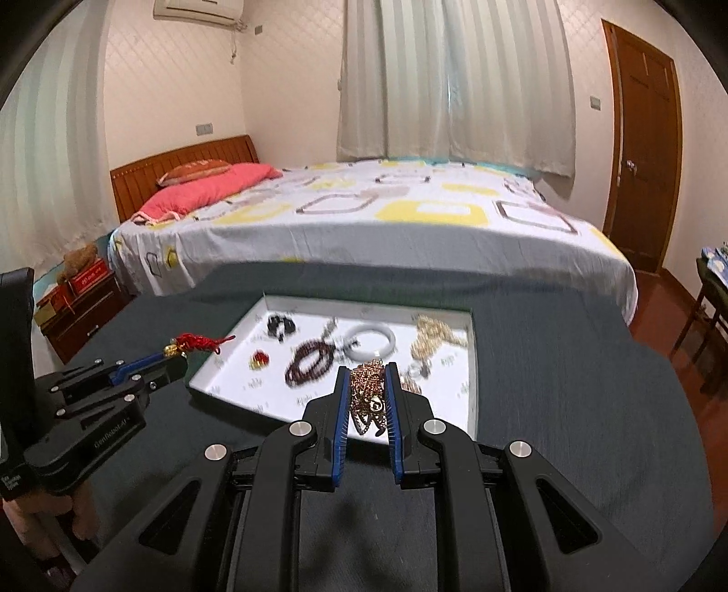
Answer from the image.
How far into the scene is the dark bench at column 569, row 387, counting from the camera? Report lengths in millimeters. Just the number. Answer: 271
what is distance of the red knotted charm at column 196, row 344 to the camera
Report lengths in millimeters. Just the number. Answer: 180
is the small red-gold ornament at column 258, row 359 closer than 600 mm to the camera Answer: yes
Do you think the pink pillow at column 205, row 189 or the bed at column 387, row 214 is closer to the camera? Answer: bed
please estimate depth for point column 588, row 194
Report lengths in millimeters. Just the number. Answer: 1422
So how far is the red knotted charm at column 196, row 344 from point column 290, row 160? Report lengths in millimeters. Just the number. Answer: 2229
Taking depth into account, what's the distance between the dark bench at column 569, row 387 and the small red-gold ornament at column 258, row 359? Report lengths in millimeters. Just the number. Answer: 404
So which is further, point column 533, row 419 or point column 563, row 151? Answer: point column 563, row 151
